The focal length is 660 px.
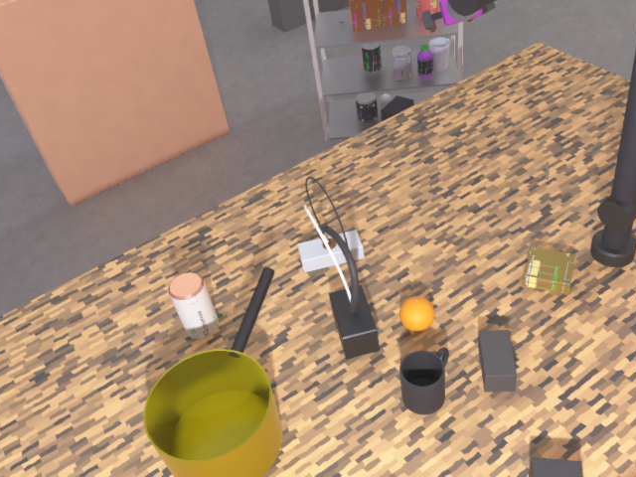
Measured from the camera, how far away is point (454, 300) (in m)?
1.245

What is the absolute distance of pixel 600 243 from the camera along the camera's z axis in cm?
125.1

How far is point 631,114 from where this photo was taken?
3.446 feet

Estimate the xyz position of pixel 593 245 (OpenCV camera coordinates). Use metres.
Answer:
(0.529, 0.014, 1.255)

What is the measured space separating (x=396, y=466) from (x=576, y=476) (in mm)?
264

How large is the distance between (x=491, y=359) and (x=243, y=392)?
42.8cm

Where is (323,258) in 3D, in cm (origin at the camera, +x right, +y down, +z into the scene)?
(1.1, 4.1, 133.6)

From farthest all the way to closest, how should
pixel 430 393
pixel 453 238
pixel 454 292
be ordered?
1. pixel 453 238
2. pixel 454 292
3. pixel 430 393

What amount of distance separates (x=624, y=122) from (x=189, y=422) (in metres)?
0.883

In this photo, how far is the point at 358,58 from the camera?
280.3 cm

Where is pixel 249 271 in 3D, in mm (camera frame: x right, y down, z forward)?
(-142, 69, 1378)

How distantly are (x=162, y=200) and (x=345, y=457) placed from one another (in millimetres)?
1784

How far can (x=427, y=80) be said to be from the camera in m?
2.594

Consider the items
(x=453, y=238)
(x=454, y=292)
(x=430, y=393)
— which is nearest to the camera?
(x=430, y=393)

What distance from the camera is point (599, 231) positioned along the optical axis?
127.6 cm

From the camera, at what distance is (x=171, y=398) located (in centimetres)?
110.0

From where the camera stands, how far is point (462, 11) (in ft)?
3.377

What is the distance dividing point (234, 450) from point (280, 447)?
0.139m

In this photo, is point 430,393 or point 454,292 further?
point 454,292

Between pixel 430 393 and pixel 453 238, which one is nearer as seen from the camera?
pixel 430 393

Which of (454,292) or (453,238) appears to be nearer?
(454,292)

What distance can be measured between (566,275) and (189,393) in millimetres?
713

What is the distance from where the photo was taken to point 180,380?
110.2cm
